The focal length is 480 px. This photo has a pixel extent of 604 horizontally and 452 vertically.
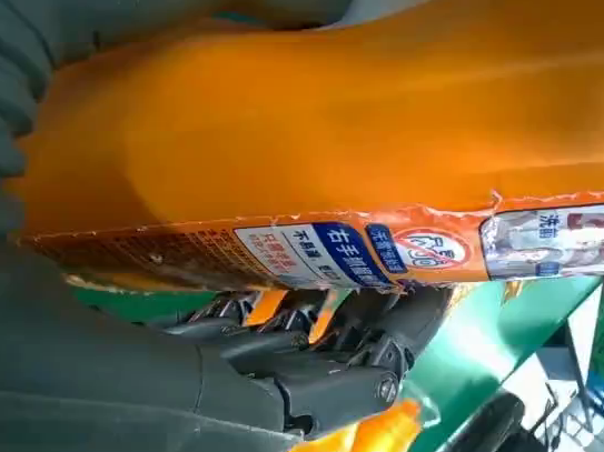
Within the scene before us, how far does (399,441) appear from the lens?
49.2 cm

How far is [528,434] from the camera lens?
0.830m

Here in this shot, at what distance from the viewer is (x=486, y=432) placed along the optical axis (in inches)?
28.57

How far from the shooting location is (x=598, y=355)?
2.209m

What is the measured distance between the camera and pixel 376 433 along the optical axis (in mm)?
486
